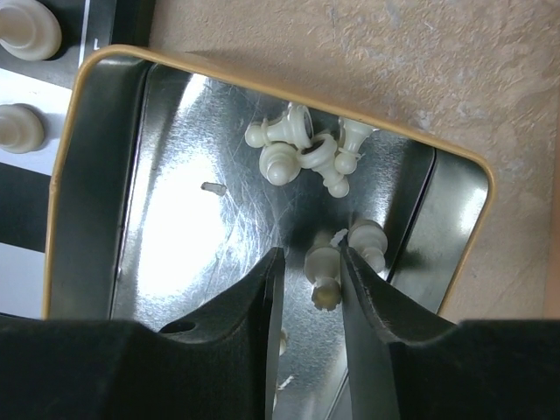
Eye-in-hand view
### Where does the white pawn located at <10, 130> sit, left or right, with respect to the gripper?
My answer: left.

### Please report the distance between the lens and the white pawn located at <10, 130>.
11.8 centimeters or so.

### if the hand moves 0.8 centimeters straight ahead, does it still fall short of the cream-white pawn located at <315, 157>
(yes/no)
Yes

